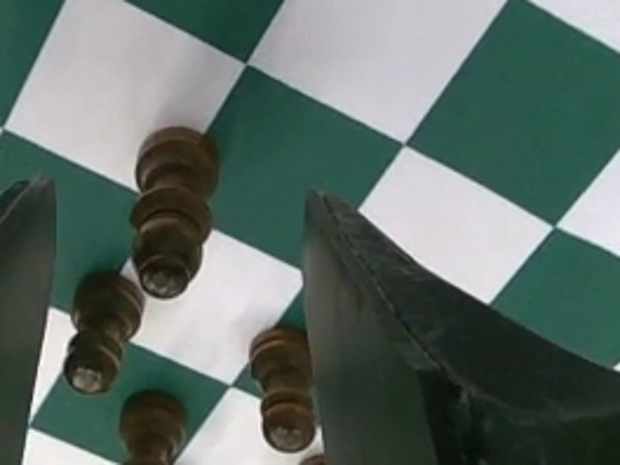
### What distance separates point (564,10) from the camera?
17.6 centimeters

### Depth to point (362,339), please.
9.9 centimeters

### What's the camera's distance to point (517,219)?
20.1 centimeters

### Which of these is closer to the viewer: point (17,402) or point (158,62)?
point (17,402)

### Depth to point (322,257), please.
12.6 centimeters

